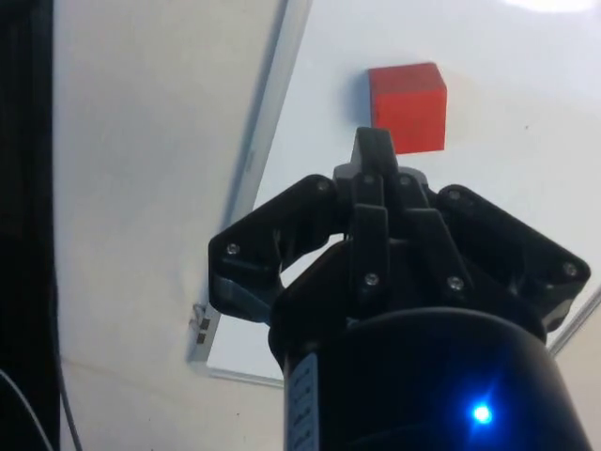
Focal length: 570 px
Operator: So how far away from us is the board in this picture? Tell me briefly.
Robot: Roughly 47.7 cm.
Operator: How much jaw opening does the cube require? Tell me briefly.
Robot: Something like 5.1 cm.
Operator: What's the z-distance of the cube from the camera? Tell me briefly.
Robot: 39.7 cm or so.
